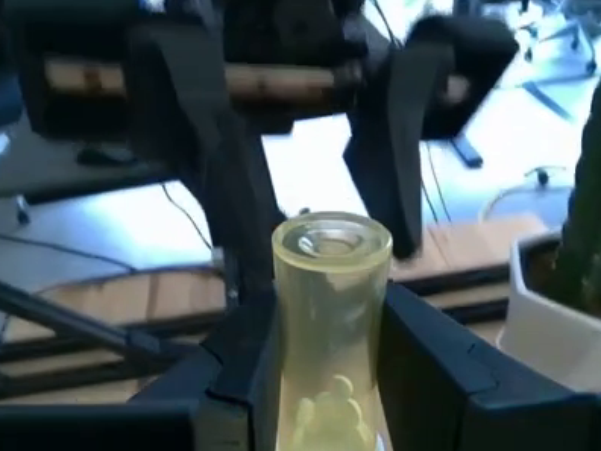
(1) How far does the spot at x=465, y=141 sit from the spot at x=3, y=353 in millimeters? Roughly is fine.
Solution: 2331 mm
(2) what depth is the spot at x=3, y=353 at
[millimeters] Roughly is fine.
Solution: 579 mm
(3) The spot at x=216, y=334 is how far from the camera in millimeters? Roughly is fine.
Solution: 77 mm
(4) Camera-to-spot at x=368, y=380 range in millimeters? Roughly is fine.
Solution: 99 mm
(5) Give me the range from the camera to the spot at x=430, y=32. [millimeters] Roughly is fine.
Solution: 188 mm
